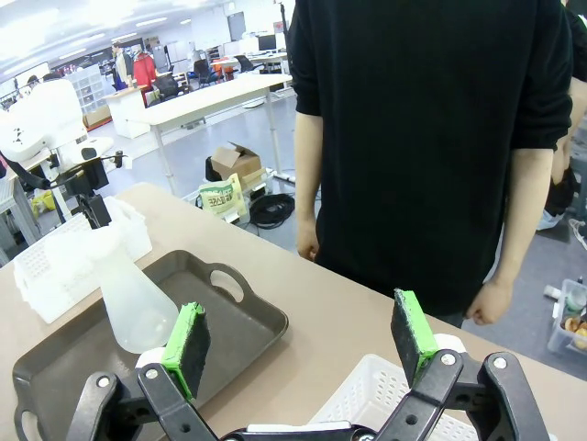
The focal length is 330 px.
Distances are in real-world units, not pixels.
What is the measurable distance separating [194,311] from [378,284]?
457 millimetres

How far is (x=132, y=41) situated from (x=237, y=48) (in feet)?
6.724

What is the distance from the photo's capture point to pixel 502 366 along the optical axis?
0.077 m

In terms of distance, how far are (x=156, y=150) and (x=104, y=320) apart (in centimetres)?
408.1

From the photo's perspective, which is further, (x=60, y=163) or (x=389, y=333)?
(x=60, y=163)

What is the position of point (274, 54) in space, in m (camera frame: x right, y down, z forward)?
(-0.372, -3.249, 5.666)

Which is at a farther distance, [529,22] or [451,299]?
[451,299]

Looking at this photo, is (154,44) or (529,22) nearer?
(529,22)

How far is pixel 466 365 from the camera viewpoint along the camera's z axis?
3.38 inches

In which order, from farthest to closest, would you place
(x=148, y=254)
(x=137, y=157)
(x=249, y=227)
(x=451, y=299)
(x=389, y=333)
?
1. (x=137, y=157)
2. (x=249, y=227)
3. (x=148, y=254)
4. (x=451, y=299)
5. (x=389, y=333)

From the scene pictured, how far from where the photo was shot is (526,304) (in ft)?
4.279

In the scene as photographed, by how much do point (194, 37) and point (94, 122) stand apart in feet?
8.729

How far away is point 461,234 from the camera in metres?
0.424

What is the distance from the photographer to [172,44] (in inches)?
208.77

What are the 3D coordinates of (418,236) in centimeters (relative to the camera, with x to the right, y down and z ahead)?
(17.7, 1.2, 45.1)

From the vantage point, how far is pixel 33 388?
35.5cm

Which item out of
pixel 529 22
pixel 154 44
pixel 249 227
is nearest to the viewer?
pixel 529 22

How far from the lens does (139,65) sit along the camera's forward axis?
15.770 feet

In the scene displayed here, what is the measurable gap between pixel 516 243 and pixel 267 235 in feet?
5.860

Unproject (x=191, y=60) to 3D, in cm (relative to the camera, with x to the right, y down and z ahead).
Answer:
(-199.4, -323.3, 565.0)

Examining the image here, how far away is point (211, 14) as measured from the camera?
17.428 ft

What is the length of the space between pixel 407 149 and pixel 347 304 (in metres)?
0.226

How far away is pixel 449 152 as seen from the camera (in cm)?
37.0
